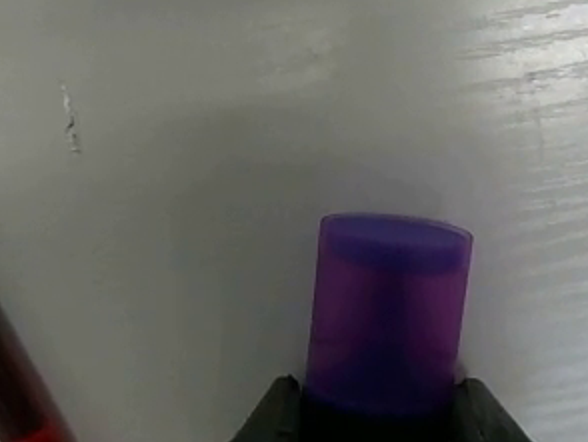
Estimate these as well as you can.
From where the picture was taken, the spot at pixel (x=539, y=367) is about 0.143 m away.
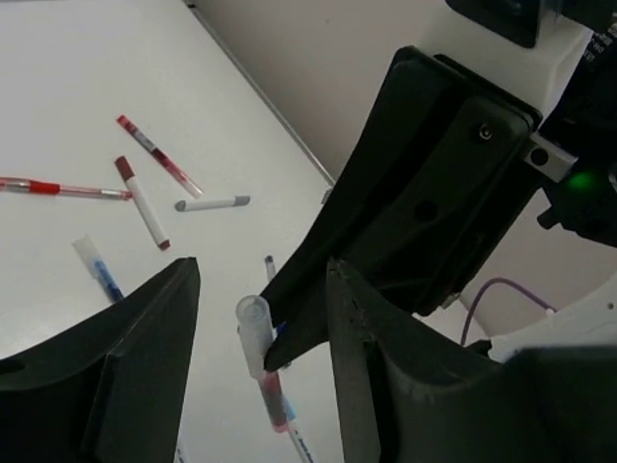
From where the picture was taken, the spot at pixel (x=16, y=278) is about 0.455 m away.
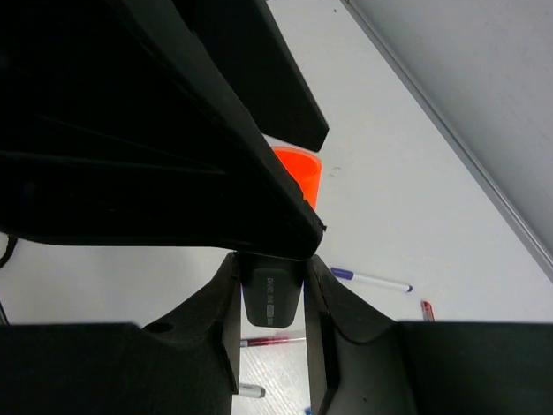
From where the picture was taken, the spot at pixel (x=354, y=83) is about 0.618 m away.
